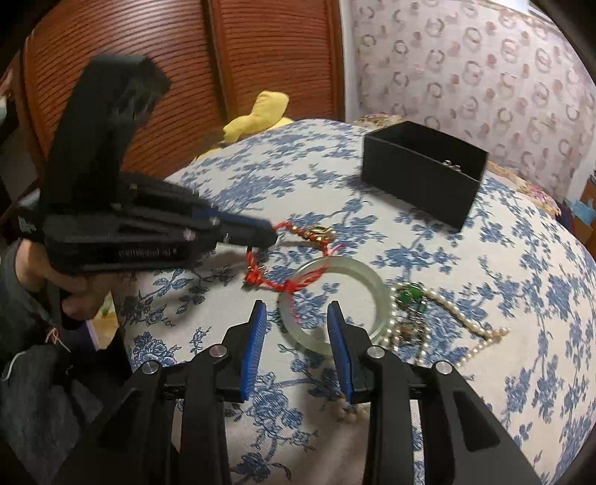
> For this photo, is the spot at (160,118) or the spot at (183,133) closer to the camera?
The spot at (160,118)
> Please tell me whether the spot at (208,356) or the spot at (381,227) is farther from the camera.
The spot at (381,227)
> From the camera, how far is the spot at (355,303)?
14.8 centimeters
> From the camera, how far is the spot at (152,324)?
14.4 centimeters
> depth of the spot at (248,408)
10.5 centimeters
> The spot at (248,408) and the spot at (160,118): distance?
86.9 centimeters
